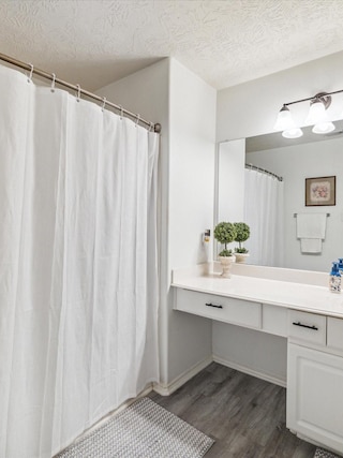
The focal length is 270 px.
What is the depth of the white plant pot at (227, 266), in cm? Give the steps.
Edges: (226, 256), (226, 277)
True span: about 16.6 cm
Apparent span = 277 - 256 = 21 px
Distance = focal length * true span / apparent span = 270 * 16.6 / 21 = 213.4 cm
